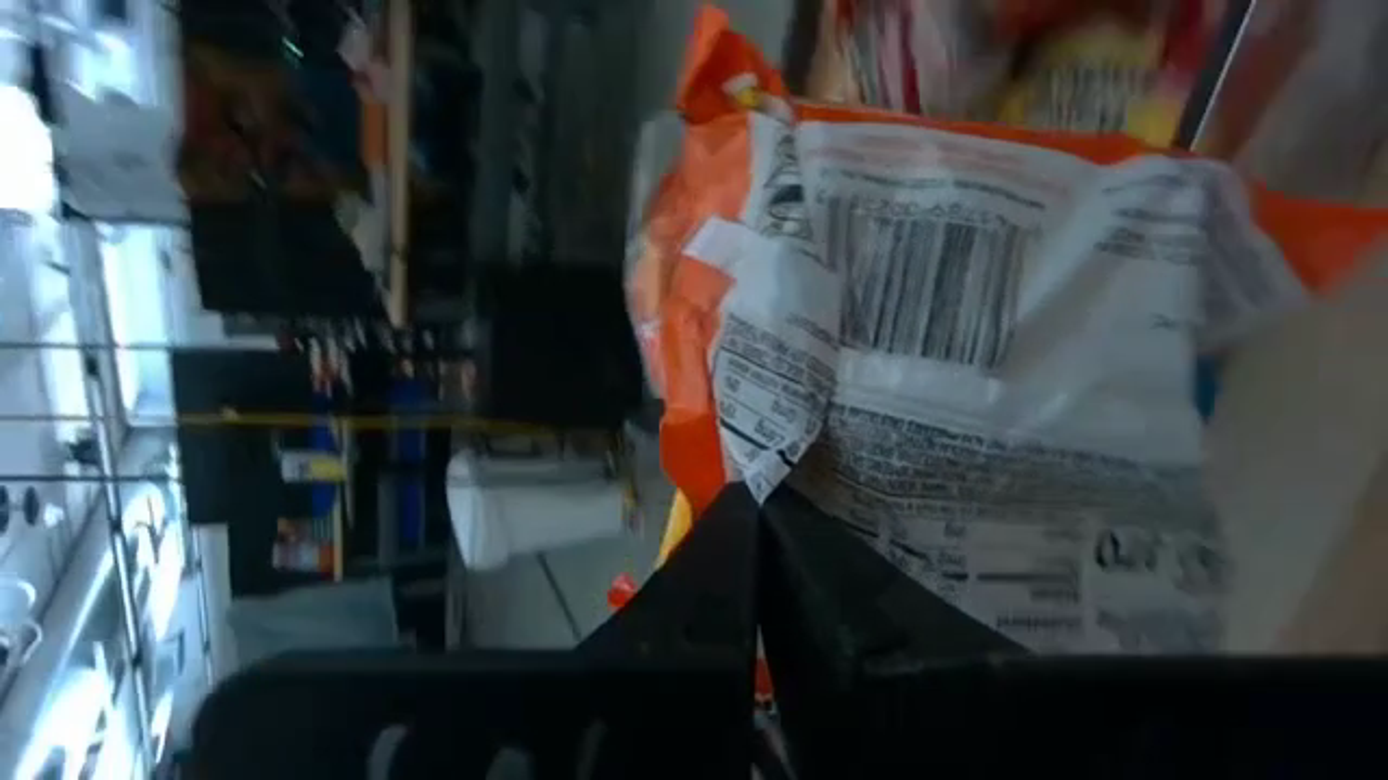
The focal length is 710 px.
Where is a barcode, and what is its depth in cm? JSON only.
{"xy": [927, 261], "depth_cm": 10.4}
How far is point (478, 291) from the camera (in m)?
2.16
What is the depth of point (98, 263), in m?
3.46
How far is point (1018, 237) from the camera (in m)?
0.11
